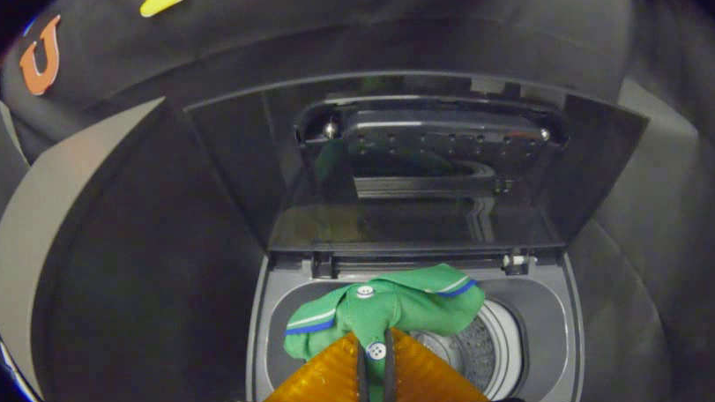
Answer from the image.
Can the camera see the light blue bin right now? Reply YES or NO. NO
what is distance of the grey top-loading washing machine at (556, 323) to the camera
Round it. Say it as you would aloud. twenty-three centimetres
